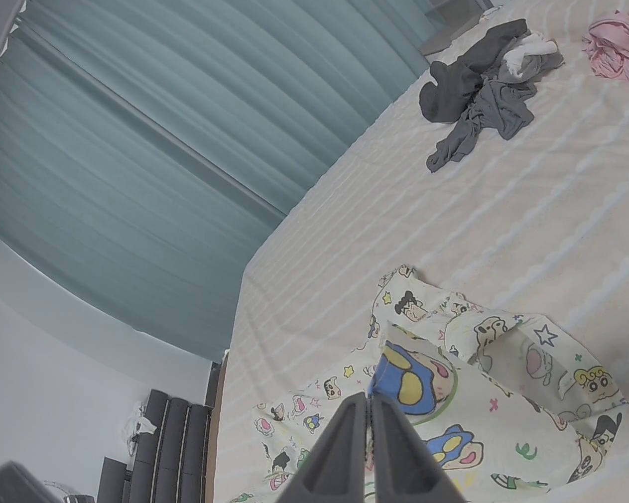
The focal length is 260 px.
Between pixel (476, 213) and pixel (212, 256), which is at greater depth?
Answer: pixel (212, 256)
Between pixel (348, 346) and pixel (314, 217), which is at greater depth?
Answer: pixel (314, 217)
Between pixel (188, 354) and pixel (322, 230), which is at greater depth?
Answer: pixel (188, 354)
What is the true 3D distance from pixel (314, 217) to pixel (322, 230)? In centimetres, please. Just the number.
Answer: 16.9
how far away is pixel (212, 256) from pixel (476, 213)
In centimetres, please. Just the number.
Answer: 179.2
i need the depth for pixel (282, 269)
In centimetres, please. Just the number.
Answer: 102.2
